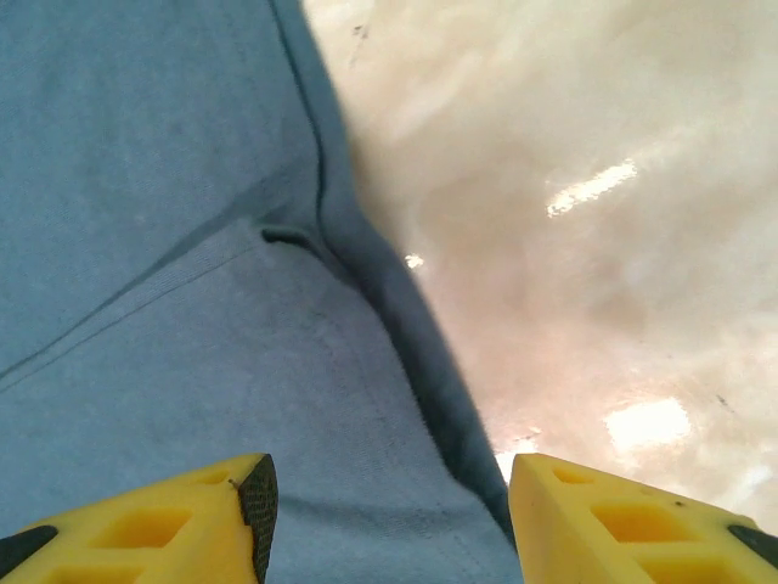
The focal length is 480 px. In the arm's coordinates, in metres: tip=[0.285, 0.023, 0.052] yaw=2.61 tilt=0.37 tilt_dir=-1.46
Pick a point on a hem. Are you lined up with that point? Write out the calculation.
Hem: at (426, 354)
Going straight down, the gripper lands at: (425, 397)
Gap right in the picture ≈ 0.000 m
Gap up in the picture ≈ 0.013 m
Picture right, in the arm's axes = (cos(yaw), sin(yaw)) = (cos(2.61), sin(2.61)) = (-0.862, 0.507)
Picture up, in the arm's axes = (-sin(yaw), cos(yaw)) = (-0.507, -0.862)
Move = gap right × picture right + gap up × picture up = 0.000 × (-0.862, 0.507) + 0.013 × (-0.507, -0.862) = (-0.007, -0.011) m
Goal = tip + move = (0.285, 0.023) + (-0.007, -0.011) = (0.278, 0.012) m
Length of the move = √((-0.007)² + (-0.011)²) = 0.013 m
Lined up (within 0.02 m)? 0.013 < 0.02, so yes
